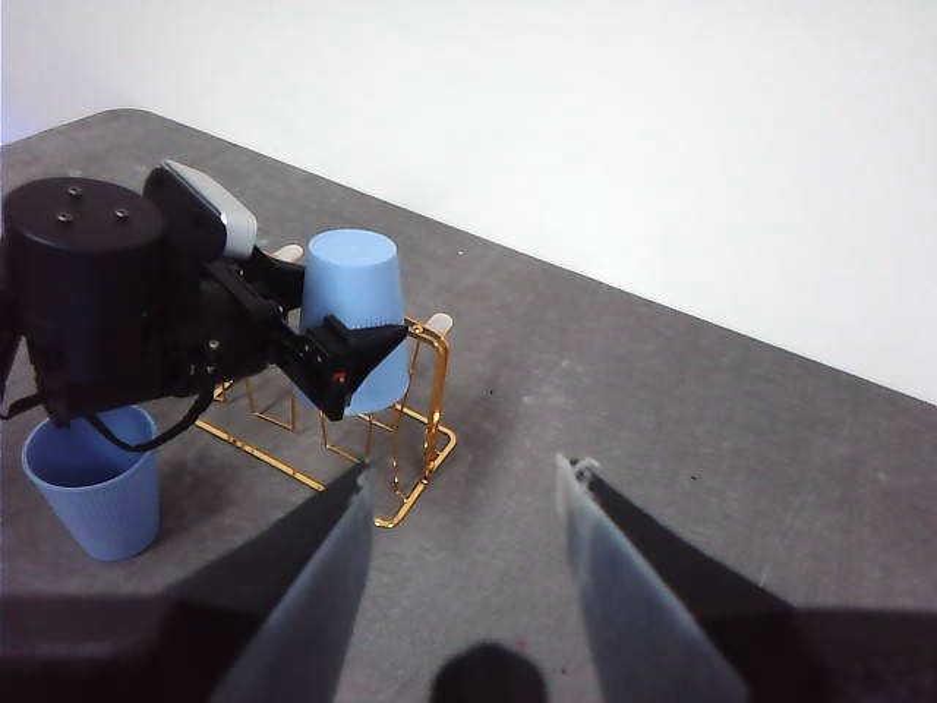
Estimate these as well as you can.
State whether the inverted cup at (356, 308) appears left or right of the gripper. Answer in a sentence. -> To reach the inverted cup at (356, 308), the hand has to go left.
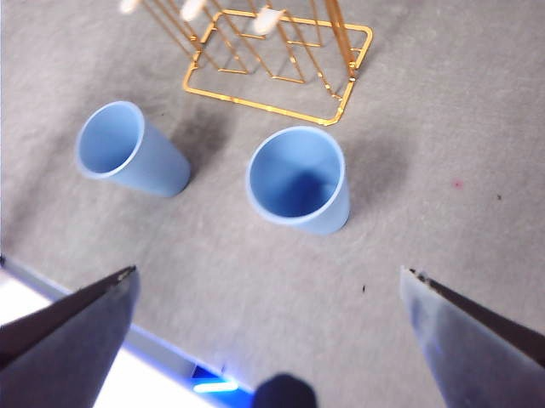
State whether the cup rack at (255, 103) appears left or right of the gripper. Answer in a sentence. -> To reach the cup rack at (255, 103), the hand has to go left.
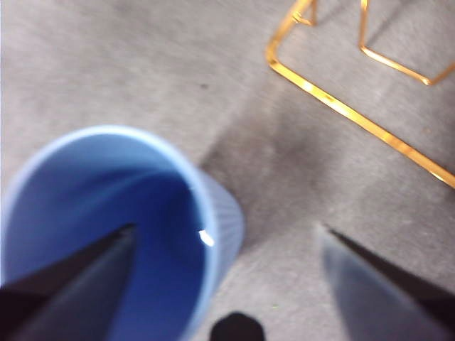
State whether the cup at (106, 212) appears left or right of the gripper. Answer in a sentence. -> To reach the cup at (106, 212), the hand has to go left.
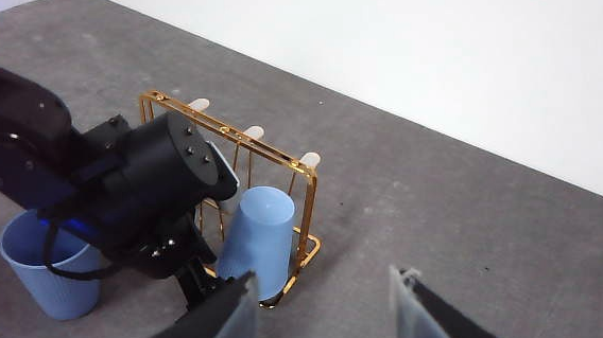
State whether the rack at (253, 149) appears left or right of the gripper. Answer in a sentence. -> To reach the rack at (253, 149), the hand has to go left.
